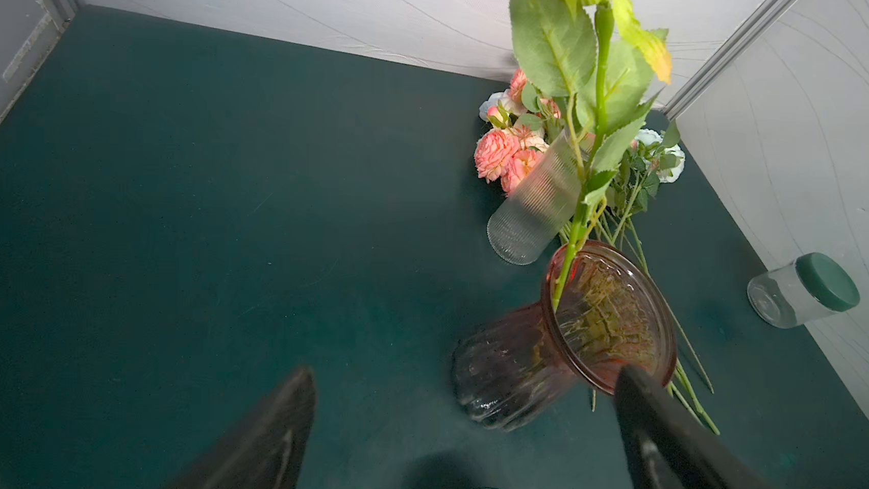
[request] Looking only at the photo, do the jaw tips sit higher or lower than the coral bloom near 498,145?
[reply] The jaw tips are lower in the photo.
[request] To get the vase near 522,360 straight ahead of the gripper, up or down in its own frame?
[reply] For pointing at the vase near 522,360, the required vertical shift in the gripper's frame is down.
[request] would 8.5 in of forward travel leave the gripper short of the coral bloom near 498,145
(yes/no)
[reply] Yes
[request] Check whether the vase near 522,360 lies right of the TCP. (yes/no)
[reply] Yes
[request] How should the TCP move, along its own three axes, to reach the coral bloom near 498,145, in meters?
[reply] The gripper should go 0.048 m right, 0.073 m down and 0.402 m forward.
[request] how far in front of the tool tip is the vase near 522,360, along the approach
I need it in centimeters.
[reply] That'd be 12.3 cm.
